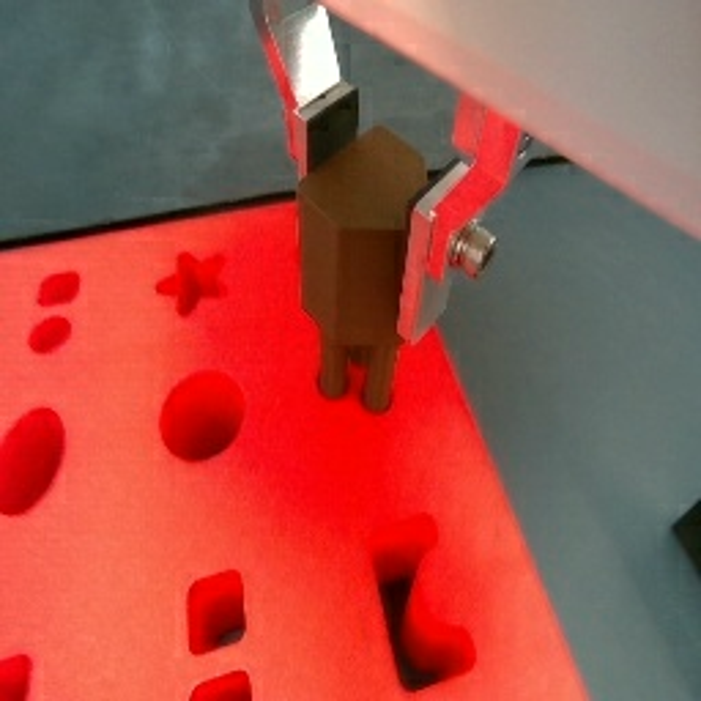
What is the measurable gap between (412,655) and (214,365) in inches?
4.81

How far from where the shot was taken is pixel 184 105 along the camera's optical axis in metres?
0.324

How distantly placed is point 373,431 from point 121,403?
0.108m

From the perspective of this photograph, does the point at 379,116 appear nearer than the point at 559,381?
No

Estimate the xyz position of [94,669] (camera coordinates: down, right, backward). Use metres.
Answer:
(0.073, -0.077, -0.132)

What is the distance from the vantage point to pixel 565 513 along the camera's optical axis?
0.215 meters

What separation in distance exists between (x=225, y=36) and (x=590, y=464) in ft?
1.087

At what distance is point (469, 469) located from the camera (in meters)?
0.170

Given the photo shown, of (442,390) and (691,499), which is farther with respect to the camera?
(691,499)

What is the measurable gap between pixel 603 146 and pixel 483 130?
0.109ft

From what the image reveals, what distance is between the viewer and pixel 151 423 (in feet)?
0.584

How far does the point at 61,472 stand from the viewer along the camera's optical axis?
165 millimetres

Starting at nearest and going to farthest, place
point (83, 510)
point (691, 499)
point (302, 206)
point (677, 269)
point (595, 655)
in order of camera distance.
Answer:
point (302, 206) → point (83, 510) → point (595, 655) → point (691, 499) → point (677, 269)

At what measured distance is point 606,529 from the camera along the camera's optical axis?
21.1cm

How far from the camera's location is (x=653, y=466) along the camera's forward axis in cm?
23.0

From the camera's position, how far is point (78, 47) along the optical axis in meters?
0.307

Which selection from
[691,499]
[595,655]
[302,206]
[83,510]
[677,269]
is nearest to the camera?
[302,206]

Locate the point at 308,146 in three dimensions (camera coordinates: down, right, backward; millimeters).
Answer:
(-46, -10, -127)

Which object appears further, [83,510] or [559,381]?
[559,381]

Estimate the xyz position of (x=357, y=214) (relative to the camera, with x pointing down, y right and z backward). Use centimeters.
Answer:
(-3.0, 0.4, -12.3)

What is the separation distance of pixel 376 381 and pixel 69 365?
0.454ft

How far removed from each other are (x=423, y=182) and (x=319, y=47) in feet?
0.140

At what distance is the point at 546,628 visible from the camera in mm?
140
